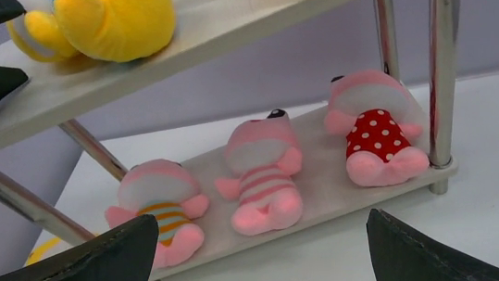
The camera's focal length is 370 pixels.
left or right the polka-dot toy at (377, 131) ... Right.
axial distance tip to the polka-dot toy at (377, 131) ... 24.6 cm.
